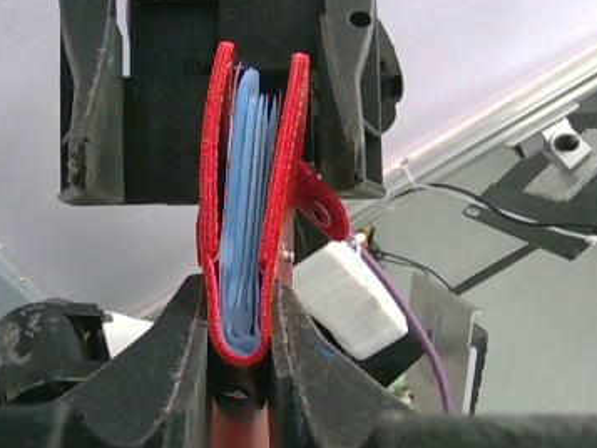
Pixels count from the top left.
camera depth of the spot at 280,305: 4.9 in
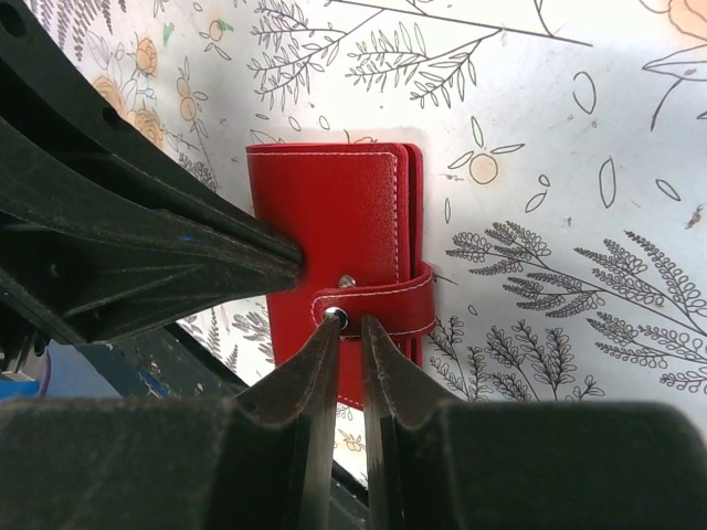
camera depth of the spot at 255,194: 7.0 in
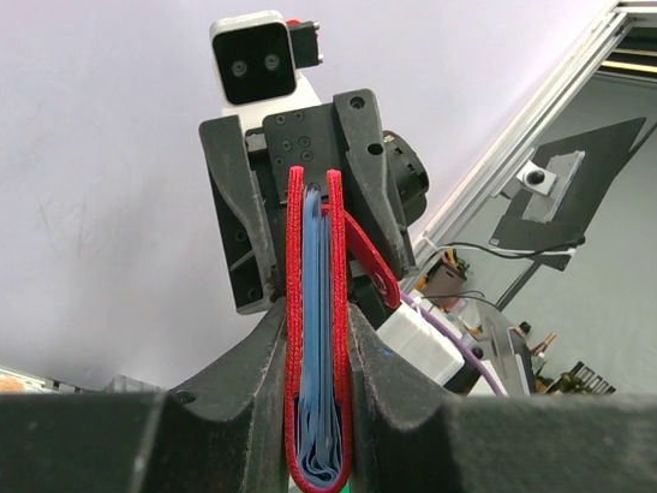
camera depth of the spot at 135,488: 1.1 in
